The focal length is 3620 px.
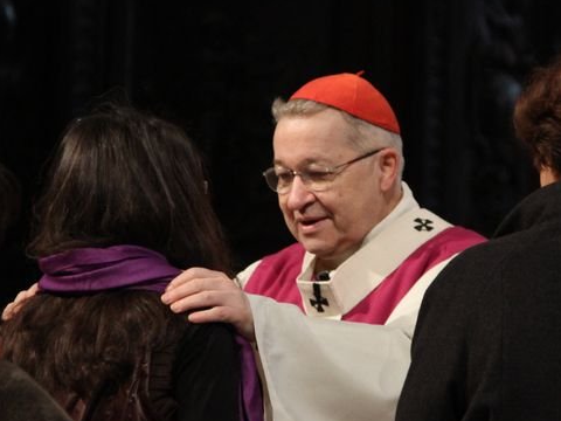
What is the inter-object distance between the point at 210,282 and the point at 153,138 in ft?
0.76

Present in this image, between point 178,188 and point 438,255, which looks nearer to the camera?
point 178,188

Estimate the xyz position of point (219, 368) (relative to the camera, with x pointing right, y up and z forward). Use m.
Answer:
(-0.09, -0.22, 5.06)

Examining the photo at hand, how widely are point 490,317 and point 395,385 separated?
141 cm

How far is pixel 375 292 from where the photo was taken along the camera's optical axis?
7106mm

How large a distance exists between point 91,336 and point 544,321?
0.65 metres

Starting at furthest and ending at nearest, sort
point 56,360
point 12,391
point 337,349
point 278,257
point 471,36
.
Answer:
1. point 471,36
2. point 278,257
3. point 337,349
4. point 56,360
5. point 12,391

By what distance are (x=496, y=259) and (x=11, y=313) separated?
885 millimetres

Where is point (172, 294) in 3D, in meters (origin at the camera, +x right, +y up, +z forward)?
(-0.15, -0.12, 5.03)

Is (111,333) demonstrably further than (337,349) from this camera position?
No

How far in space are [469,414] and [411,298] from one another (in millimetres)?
2078

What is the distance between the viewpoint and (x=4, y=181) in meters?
3.97

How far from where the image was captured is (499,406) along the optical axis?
15.6 ft

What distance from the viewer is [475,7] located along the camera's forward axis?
1411 cm

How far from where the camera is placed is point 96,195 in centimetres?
514

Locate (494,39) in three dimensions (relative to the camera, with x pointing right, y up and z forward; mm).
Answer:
(852, 680, 14358)

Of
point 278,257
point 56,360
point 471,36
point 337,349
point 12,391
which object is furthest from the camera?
point 471,36

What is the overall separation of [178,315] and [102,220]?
0.59 feet

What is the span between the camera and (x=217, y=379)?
199 inches

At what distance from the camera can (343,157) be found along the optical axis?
7.10 metres

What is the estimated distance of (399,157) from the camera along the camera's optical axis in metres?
7.32

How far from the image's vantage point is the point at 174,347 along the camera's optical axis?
5046 millimetres

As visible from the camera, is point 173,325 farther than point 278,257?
No
